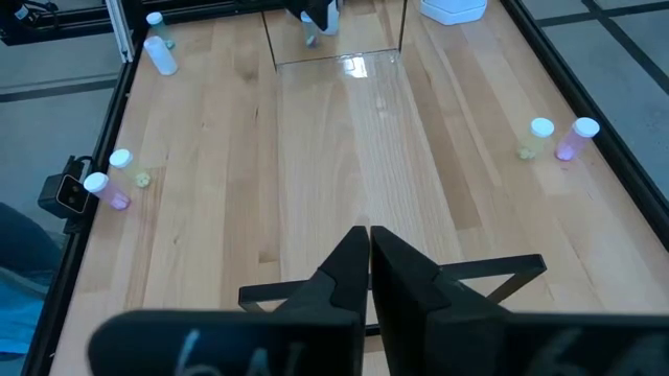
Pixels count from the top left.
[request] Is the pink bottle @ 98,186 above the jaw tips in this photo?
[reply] Yes
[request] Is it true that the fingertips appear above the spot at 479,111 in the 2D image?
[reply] No
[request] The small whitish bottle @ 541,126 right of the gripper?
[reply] Yes
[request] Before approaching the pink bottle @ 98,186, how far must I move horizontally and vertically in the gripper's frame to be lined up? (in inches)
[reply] 12.3 inches left, 3.8 inches down
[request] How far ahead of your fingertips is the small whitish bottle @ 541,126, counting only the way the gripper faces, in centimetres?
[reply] 32.5 centimetres
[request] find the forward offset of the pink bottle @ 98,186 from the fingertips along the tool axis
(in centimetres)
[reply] 30.3 centimetres
